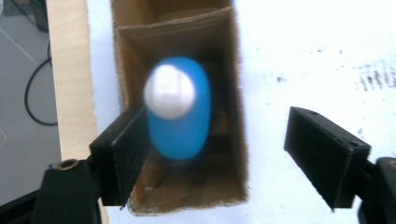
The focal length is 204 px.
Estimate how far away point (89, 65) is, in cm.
35.3
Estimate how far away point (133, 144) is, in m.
0.085
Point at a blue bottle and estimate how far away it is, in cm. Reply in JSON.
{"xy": [180, 109], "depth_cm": 13.1}
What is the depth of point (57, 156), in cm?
101.7
